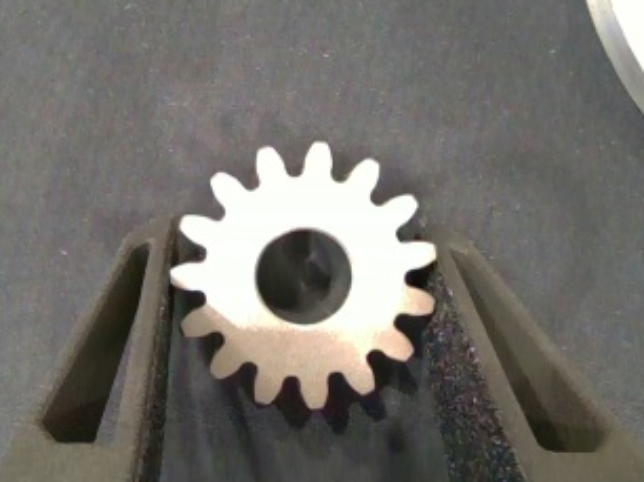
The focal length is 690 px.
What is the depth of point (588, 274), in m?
0.135
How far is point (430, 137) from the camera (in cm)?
13.2
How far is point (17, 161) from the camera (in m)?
0.132
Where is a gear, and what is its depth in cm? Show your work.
Location: (312, 203)
Edges: (171, 270), (404, 280)
Size in the image = √((404 − 171)² + (280 − 270)²) = 233 px
Physical size ≈ 3.8 cm
Distance = focal length × physical size ÷ size in the image = 690 × 3.8 ÷ 233 = 11.3 cm
